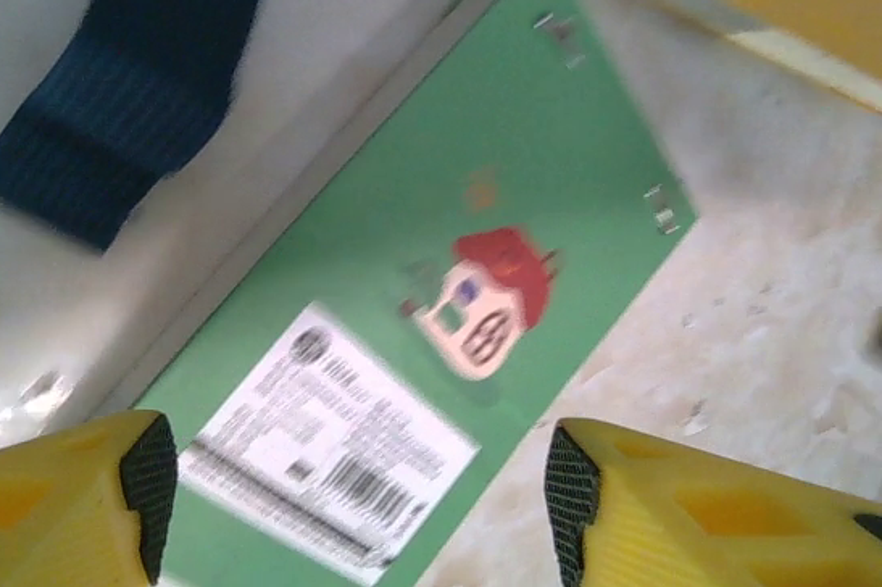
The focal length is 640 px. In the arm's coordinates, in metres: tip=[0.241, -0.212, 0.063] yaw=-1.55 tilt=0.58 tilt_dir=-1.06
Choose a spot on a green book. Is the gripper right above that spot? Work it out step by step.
Green book: pixel (495, 307)
Spot straight below the gripper: (269, 360)
Gap right in the picture ≈ 0.054 m
Gap up in the picture ≈ 0.003 m
Picture right, in the arm's axes = (cos(yaw), sin(yaw)) = (cos(-1.55), sin(-1.55)) = (0.021, -1.000)
Picture up, in the arm's axes = (-sin(yaw), cos(yaw)) = (1.000, 0.021)
Move = gap right * picture right + gap up * picture up = 0.054 * (0.021, -1.000) + 0.003 * (1.000, 0.021) = (0.004, -0.054) m
Goal = tip + move = (0.241, -0.212) + (0.004, -0.054) = (0.245, -0.266) m
Distance to move = sqrt(0.004^2 + (-0.054)^2) = 0.054 m
Lined up (within 0.02 m)? 0.054 >= 0.02, so no
